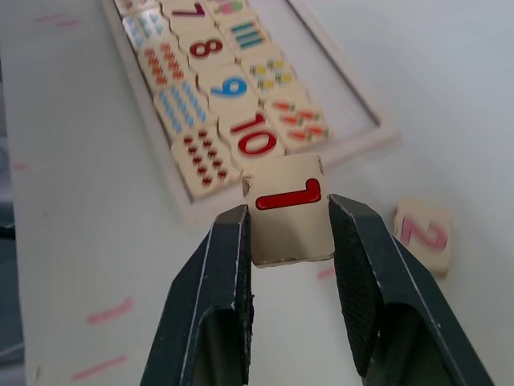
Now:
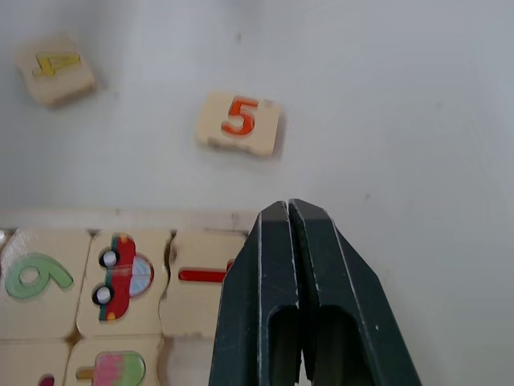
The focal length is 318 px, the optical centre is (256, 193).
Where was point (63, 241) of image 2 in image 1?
out of view
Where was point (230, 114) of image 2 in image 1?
out of view
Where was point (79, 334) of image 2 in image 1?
out of view
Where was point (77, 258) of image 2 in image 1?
out of view
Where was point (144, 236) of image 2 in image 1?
out of view
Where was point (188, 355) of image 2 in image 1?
out of view
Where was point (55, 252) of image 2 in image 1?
out of view
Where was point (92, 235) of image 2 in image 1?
out of view
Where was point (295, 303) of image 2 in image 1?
on the gripper
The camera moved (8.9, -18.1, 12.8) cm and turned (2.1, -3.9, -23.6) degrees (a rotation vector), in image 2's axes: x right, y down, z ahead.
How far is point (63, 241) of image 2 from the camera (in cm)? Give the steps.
Same point in image 1: out of view, so can't triangulate
Depth: about 11.3 cm
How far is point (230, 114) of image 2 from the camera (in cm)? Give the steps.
Same point in image 1: out of view, so can't triangulate
Depth: about 14.1 cm
